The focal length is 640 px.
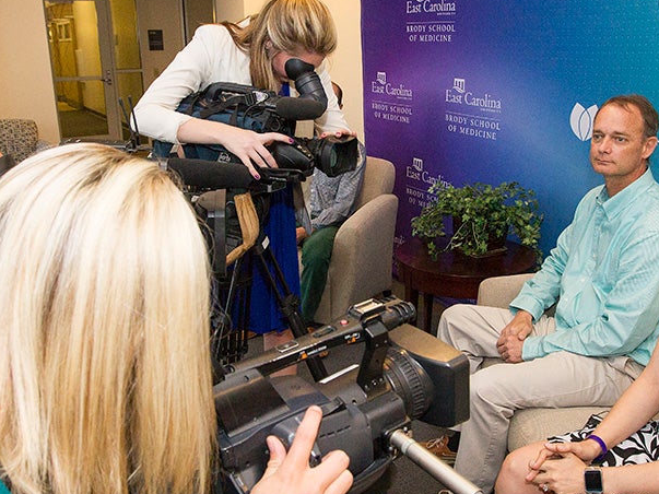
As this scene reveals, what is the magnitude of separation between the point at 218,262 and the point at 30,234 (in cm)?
87

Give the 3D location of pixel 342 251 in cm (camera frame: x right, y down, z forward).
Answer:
(6, 2, 303)

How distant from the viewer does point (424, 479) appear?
2.21 meters

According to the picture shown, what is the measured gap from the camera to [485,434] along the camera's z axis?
1.87 metres

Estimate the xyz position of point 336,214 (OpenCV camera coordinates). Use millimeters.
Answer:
(36, -167, 3342)

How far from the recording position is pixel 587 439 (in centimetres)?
152

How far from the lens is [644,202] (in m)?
1.90

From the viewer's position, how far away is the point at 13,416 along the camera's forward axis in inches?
28.7

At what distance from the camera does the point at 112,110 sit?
8211 mm

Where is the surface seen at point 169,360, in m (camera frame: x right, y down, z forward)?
(-0.18, 0.13, 0.75)

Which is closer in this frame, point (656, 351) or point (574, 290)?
point (656, 351)

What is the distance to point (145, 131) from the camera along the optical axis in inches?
72.1

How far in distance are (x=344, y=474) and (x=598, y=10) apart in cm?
222

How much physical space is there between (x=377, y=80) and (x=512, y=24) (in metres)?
1.27

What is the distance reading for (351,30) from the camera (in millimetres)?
4919

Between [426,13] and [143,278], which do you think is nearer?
[143,278]

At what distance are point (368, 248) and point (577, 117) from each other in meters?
1.13

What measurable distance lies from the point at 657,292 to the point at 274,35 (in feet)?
4.28

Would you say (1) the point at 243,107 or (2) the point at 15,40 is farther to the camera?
(2) the point at 15,40

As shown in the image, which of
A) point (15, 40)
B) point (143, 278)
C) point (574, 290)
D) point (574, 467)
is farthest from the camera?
point (15, 40)

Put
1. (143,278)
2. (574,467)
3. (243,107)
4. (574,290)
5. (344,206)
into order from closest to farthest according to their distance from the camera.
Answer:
(143,278)
(574,467)
(243,107)
(574,290)
(344,206)

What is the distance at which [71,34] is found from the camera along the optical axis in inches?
317

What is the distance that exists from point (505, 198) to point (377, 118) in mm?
1416
